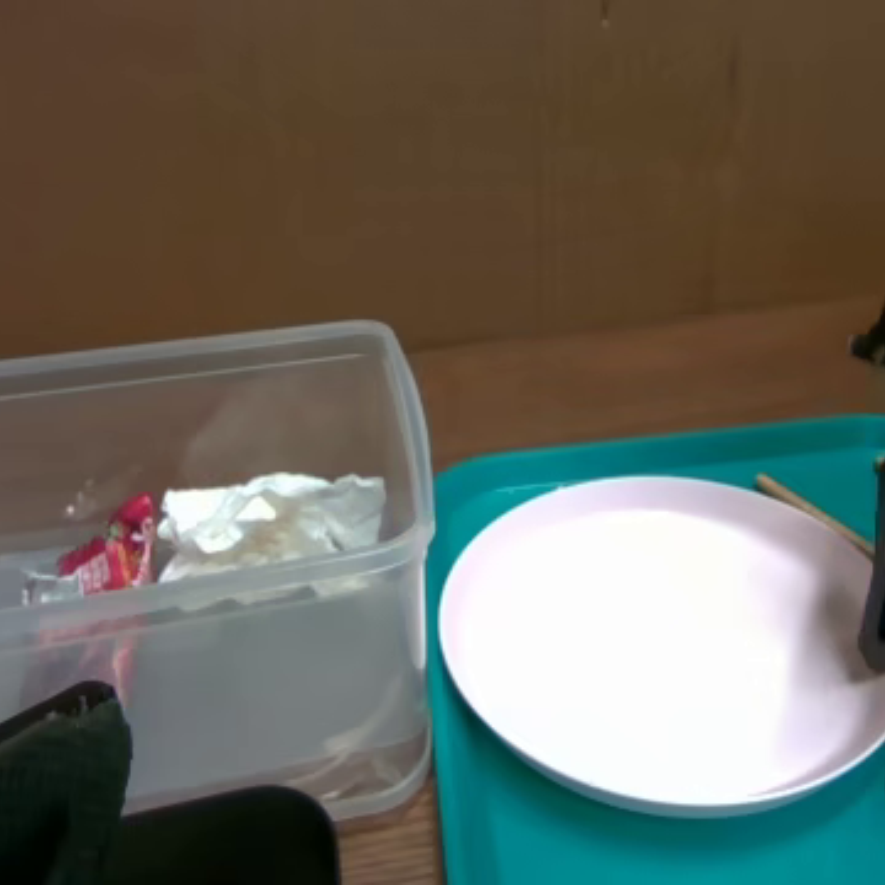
Please find the distance between the round white plate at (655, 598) and the gripper's fingertips. Roughly is fine. Answer in a sentence. Answer: I'd put it at 270 millimetres.
Are the gripper fingertips closer than 110 millimetres to the teal tray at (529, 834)? Answer: No.
